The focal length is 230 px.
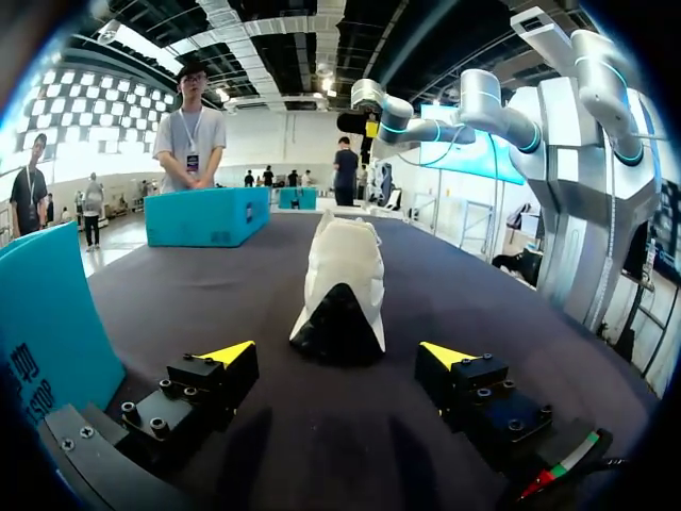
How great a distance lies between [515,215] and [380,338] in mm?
3226

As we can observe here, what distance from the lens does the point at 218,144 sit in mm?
1075

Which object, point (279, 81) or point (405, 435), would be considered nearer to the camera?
point (405, 435)

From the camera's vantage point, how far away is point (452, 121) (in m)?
0.735

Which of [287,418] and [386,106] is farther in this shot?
[386,106]

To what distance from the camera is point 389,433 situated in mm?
117

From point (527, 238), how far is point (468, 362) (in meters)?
3.087

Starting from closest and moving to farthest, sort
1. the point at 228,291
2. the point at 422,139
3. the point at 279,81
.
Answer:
the point at 228,291, the point at 422,139, the point at 279,81

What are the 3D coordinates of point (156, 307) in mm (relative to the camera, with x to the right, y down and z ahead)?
(-244, 62, 224)

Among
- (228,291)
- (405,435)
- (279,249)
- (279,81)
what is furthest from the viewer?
(279,81)

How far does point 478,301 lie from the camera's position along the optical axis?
309 mm

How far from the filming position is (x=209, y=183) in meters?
1.046

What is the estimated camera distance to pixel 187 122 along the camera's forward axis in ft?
2.892

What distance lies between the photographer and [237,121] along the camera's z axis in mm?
5802

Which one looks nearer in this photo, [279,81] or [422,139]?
[422,139]

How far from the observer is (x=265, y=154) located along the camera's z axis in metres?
6.282

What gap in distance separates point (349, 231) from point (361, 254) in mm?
19

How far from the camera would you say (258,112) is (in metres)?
5.786

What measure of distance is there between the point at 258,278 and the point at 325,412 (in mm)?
257

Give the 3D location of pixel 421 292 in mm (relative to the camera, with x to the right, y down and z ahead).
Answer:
(131, 50, 339)

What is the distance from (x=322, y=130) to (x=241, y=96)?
117.86 inches

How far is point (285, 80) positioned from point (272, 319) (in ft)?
21.810

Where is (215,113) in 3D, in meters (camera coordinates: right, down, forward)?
(-0.761, -0.906, 1.011)
